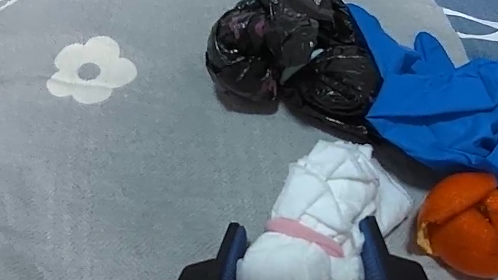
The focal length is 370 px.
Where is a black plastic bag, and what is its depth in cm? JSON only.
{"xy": [291, 45], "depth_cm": 14.6}
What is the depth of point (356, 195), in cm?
11.8
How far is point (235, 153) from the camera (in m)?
0.16
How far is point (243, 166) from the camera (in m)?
0.15
